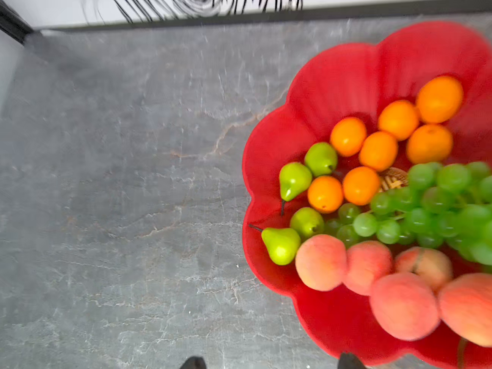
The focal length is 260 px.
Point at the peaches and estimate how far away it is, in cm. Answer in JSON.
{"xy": [403, 305], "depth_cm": 16.5}
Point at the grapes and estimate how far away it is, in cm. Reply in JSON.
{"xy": [467, 216], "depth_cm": 16.3}
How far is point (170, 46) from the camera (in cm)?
36.4
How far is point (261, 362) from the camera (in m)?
0.252
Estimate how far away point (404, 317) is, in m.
0.166
